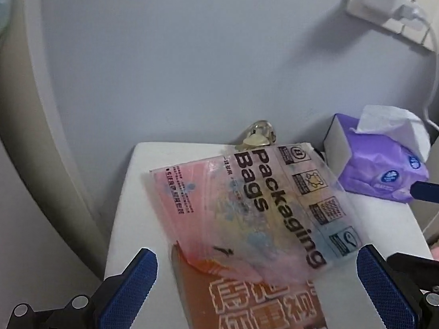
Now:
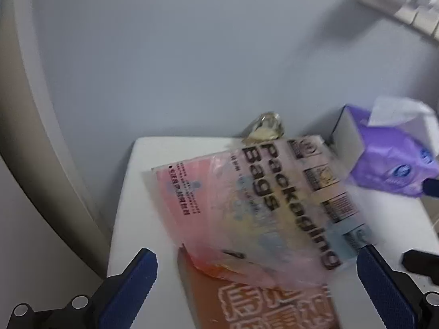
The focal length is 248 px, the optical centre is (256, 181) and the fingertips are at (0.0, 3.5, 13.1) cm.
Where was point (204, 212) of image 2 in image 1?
[197, 211]
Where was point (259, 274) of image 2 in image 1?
[247, 270]
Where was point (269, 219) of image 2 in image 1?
[258, 220]
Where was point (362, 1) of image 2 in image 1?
[350, 13]
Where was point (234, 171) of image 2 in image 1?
[226, 175]
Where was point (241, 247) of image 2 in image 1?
[231, 245]
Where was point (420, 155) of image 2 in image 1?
[408, 160]
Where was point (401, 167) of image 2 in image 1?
[389, 173]
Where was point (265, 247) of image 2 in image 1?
[253, 245]
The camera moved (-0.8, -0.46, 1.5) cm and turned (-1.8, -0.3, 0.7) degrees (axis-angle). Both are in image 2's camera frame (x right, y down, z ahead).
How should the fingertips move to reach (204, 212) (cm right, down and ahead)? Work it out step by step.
Same point in image 1: (197, 211)
Lens distortion: small
With the camera's turn undone = (197, 211) rotated by (1.8, 0.3, -0.7) degrees = (199, 204)
Parallax in y = 204 - 212 = -8 px, too small to triangulate
Depth ≈ 20.1 cm
Right of the camera = (x - centre x) · depth / focal length = (204 - 256) · 20.1 / 248 = -4.2 cm
Down from the camera = (y - centre y) · depth / focal length = (212 - 181) · 20.1 / 248 = 2.5 cm
Offset = (right, down, depth) - fingertips = (-4.2, 2.5, 20.1) - (0.0, 3.5, 13.1) = (-4.2, -1.0, 7.0) cm
If I closed now, would that point be between the fingertips? no
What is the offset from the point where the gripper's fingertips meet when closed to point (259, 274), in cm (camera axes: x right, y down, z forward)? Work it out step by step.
Same point in image 1: (247, 270)
Lens distortion: small
With the camera's turn undone = (247, 270) rotated by (1.8, 0.3, -0.7) degrees = (249, 261)
Parallax in y = 261 - 274 = -13 px
Pixels from centre = 261 - 181 = 80 px
Depth = (focal length · move down - pixels from centre · move ahead) / parallax = (248 · (-0.46) - 80 · 1.5) / (-13) = (-114.08 - 120) / (-13) = -234.08 / (-13) = 18.0 cm
Right of the camera ≈ 0.2 cm
Down from the camera ≈ 7.1 cm
Offset = (right, down, depth) - fingertips = (0.2, 7.1, 18.0) - (0.0, 3.5, 13.1) = (0.2, 3.6, 4.9) cm
If I closed now, would that point be between the fingertips? no
